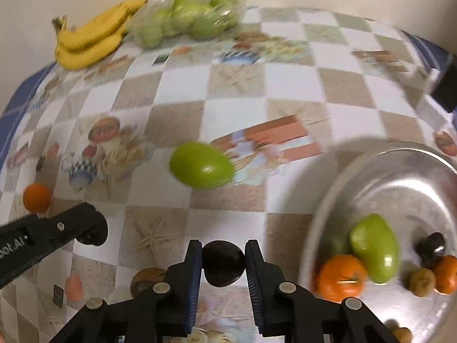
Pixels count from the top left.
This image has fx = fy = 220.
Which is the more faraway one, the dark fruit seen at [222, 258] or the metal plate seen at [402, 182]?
the metal plate
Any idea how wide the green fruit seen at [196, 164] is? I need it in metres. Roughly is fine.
about 0.04 metres
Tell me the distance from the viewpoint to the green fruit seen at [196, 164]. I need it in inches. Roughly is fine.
about 7 inches
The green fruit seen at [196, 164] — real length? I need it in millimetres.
about 52 millimetres
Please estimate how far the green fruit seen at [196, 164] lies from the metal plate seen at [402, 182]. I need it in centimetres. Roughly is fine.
about 19 centimetres
